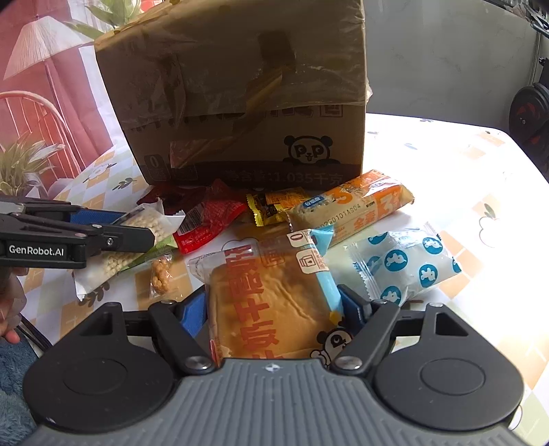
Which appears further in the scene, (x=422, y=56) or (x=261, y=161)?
(x=422, y=56)

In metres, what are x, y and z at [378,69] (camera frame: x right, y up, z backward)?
(0.604, 0.888, -1.160)

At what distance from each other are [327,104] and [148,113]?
19.8 cm

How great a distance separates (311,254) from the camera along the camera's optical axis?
132 millimetres

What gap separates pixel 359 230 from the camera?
0.703 feet

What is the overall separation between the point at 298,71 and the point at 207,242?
0.174 metres

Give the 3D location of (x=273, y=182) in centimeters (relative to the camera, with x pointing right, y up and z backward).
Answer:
(0.2, 4.9, -27.9)

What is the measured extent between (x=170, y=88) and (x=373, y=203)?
226mm

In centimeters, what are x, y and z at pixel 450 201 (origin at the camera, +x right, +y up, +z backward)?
(19.3, 2.7, -22.8)

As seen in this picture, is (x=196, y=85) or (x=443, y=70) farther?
(x=443, y=70)

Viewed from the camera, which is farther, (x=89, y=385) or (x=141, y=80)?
(x=141, y=80)

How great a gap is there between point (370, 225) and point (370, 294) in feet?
0.280

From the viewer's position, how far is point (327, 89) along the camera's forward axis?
18.9 centimetres

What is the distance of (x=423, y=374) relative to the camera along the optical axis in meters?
0.046

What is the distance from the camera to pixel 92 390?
3.8 centimetres

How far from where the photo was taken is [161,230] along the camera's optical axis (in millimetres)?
184

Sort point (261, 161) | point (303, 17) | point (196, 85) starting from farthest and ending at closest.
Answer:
point (261, 161), point (196, 85), point (303, 17)

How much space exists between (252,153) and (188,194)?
96 millimetres

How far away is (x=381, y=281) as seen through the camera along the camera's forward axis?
156 millimetres

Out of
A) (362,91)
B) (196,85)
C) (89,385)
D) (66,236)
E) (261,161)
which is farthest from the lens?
(261,161)

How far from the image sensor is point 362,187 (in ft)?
0.713

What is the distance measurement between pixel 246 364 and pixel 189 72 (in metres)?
0.244

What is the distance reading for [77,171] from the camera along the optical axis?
0.496m
